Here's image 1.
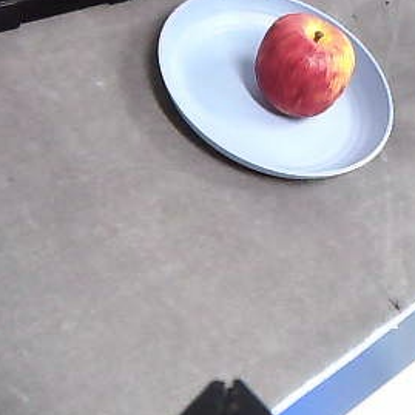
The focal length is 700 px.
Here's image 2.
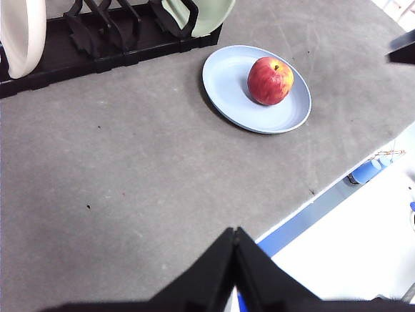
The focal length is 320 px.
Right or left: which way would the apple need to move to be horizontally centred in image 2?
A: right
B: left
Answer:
B
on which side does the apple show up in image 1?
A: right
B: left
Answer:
A
